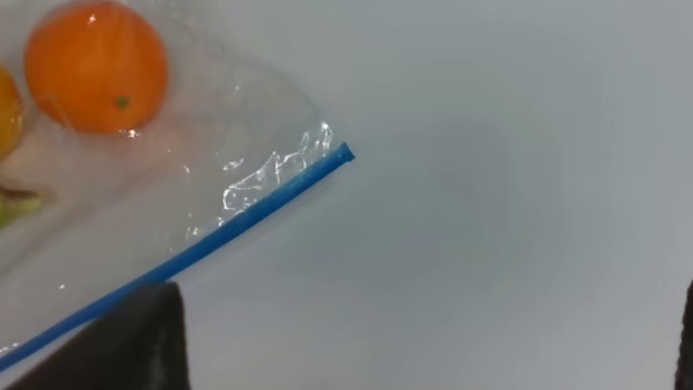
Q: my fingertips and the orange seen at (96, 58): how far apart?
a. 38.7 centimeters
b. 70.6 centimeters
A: a
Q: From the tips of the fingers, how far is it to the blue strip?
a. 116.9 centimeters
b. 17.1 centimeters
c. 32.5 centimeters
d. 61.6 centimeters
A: c
